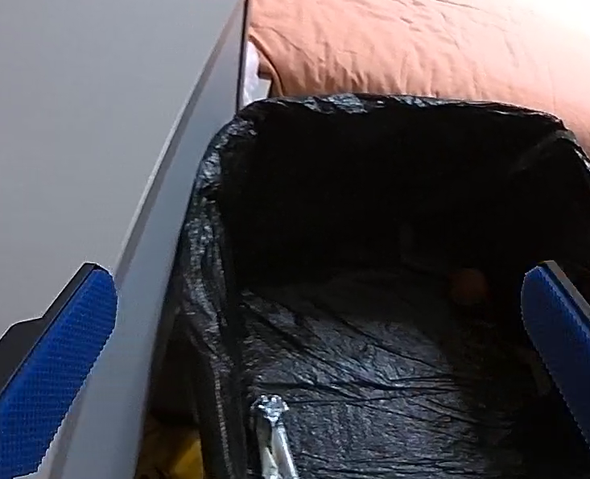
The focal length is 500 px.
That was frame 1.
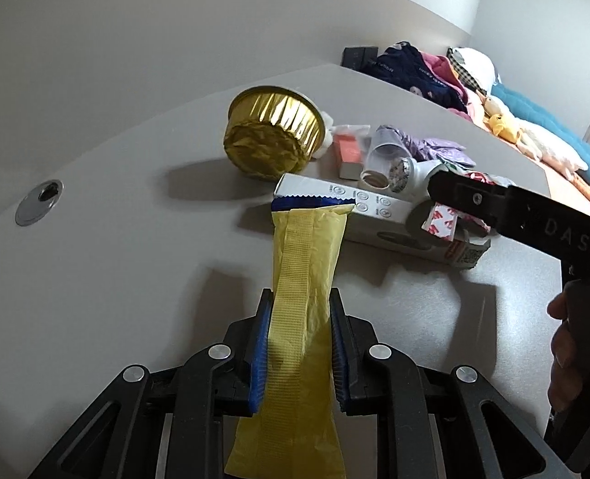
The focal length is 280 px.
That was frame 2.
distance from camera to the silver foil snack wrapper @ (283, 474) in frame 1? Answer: 0.411 metres
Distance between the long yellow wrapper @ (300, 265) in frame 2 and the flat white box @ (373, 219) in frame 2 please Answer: 0.083 metres
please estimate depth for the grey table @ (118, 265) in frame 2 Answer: 0.166 metres
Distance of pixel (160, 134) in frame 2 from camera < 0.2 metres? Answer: no
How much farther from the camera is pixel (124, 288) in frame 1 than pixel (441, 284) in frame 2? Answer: 0.033 metres
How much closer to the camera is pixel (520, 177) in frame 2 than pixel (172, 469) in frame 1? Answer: 0.430 metres
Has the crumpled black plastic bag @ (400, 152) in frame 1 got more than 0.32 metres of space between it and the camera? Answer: yes
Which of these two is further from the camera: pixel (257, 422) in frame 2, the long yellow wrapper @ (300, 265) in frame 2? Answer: the long yellow wrapper @ (300, 265) in frame 2
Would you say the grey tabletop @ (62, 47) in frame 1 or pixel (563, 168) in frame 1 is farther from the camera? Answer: pixel (563, 168) in frame 1
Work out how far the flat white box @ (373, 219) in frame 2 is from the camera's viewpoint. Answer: 0.183 metres
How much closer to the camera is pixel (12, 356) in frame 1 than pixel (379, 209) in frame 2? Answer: 0.106 metres
